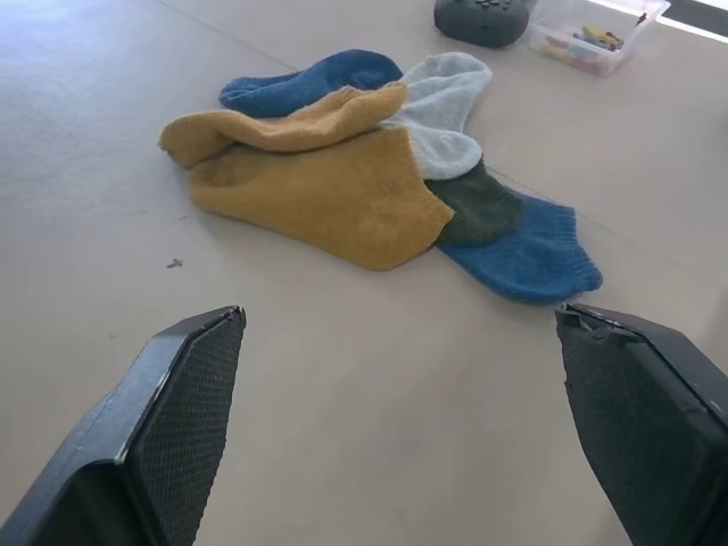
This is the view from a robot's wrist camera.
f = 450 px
Estimate how far from the lens the spot at x=370, y=120 is.
Answer: roughly 285 millimeters
Estimate how far from the lens the spot at x=391, y=270 is.
Answer: roughly 270 millimeters
Estimate how far from the lens the spot at x=197, y=183 is.
Answer: roughly 292 millimeters
